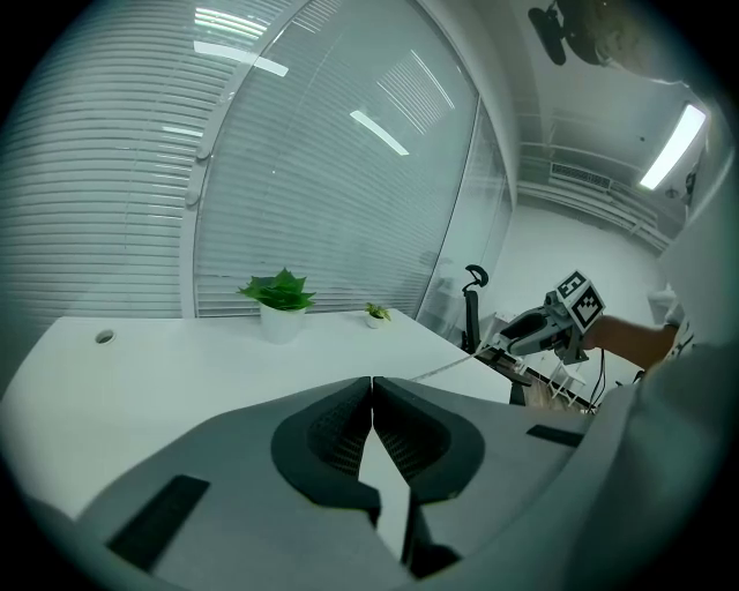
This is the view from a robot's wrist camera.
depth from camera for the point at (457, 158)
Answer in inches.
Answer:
31.5 inches
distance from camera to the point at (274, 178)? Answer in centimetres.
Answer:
35.7 centimetres
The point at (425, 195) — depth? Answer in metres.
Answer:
0.748 metres
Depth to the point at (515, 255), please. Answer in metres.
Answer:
2.381 metres
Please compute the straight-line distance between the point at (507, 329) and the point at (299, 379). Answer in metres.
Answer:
0.434 metres
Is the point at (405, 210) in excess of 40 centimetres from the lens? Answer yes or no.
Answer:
yes
